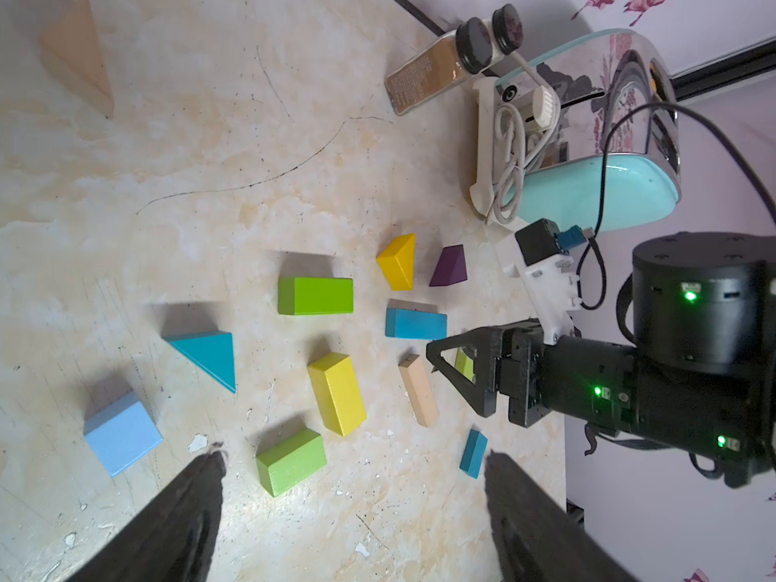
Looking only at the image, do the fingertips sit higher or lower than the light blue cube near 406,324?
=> lower
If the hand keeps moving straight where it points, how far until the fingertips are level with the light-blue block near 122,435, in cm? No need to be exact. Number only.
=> 8
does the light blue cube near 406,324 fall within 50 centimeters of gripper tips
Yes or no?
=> yes
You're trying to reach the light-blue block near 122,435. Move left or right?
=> left
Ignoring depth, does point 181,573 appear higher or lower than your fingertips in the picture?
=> lower
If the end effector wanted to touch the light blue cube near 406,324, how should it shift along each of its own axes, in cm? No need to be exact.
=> right 6 / down 11 / forward 25
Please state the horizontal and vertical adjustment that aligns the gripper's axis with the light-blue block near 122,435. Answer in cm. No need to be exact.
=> left 13 / down 7
